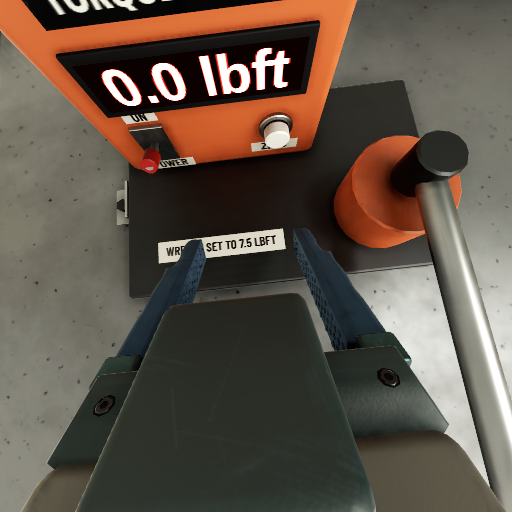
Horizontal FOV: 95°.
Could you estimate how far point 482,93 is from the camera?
0.857 feet

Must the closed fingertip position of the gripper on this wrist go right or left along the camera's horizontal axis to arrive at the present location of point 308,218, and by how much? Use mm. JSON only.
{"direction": "right", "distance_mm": 55}

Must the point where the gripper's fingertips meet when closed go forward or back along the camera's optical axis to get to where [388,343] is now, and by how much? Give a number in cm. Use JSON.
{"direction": "back", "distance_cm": 9.6}

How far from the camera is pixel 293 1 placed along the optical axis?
4.37 inches

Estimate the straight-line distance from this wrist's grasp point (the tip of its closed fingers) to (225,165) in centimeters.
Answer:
10.9

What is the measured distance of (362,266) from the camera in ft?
0.691

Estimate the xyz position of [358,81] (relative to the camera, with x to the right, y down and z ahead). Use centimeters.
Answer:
(12.0, -20.4, 27.0)

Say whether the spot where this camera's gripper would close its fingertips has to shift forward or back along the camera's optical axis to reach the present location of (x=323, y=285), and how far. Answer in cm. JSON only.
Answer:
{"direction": "back", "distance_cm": 6.5}

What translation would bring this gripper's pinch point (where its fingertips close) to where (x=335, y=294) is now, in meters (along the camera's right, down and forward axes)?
(0.039, 0.025, -0.072)

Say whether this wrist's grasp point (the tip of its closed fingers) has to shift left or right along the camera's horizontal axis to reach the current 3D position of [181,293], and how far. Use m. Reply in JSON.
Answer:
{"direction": "left", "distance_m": 0.031}

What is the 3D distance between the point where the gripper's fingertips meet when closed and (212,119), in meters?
0.100

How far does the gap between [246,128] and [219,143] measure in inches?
1.13

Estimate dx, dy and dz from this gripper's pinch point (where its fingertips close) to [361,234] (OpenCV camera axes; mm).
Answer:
(95, -10, 28)

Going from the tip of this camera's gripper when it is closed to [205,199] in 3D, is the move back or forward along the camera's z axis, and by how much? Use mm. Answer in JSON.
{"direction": "forward", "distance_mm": 60}

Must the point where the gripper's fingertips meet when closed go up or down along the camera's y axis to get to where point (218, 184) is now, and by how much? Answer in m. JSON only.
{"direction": "up", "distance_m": 0.063}

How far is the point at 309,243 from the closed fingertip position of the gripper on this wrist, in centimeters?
4.7

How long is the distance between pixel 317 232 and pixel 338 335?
0.481 feet

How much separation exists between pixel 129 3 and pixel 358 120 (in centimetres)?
21.2

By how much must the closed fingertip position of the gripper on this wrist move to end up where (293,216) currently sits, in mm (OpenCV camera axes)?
(41, -29, 53)

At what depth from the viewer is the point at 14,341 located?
0.229m
